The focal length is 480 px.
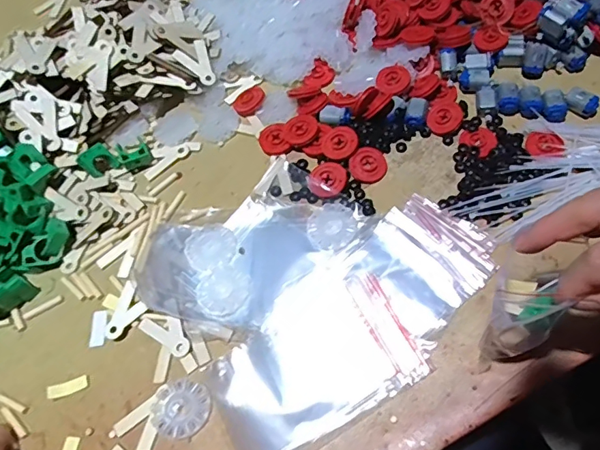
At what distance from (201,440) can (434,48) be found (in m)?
0.386

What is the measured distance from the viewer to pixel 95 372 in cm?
39.0

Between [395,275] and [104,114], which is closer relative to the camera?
[395,275]

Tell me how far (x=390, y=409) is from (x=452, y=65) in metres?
0.304

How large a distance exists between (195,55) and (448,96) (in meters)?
0.247

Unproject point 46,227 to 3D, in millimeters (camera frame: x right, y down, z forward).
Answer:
(-204, 1, 440)

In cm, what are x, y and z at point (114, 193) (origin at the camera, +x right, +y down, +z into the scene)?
(-15.8, -2.8, 45.5)

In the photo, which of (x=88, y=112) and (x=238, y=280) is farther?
(x=88, y=112)

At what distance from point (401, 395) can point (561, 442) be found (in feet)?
2.423

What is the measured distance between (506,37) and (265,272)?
0.303 meters

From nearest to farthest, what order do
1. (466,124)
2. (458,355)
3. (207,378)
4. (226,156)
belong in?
(458,355)
(207,378)
(466,124)
(226,156)

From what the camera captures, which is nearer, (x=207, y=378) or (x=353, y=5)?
(x=207, y=378)

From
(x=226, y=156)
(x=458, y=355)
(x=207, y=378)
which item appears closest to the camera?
(x=458, y=355)

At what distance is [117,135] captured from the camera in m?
0.483

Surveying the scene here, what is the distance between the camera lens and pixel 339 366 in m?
0.345

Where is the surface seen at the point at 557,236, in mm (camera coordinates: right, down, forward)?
(134, 6, 230)

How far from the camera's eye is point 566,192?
0.359 metres

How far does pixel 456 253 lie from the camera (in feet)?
1.165

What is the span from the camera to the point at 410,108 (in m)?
0.417

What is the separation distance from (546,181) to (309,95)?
0.226 m

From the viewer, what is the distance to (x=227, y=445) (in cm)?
34.3

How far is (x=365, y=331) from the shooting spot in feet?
1.138

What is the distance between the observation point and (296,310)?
0.369m
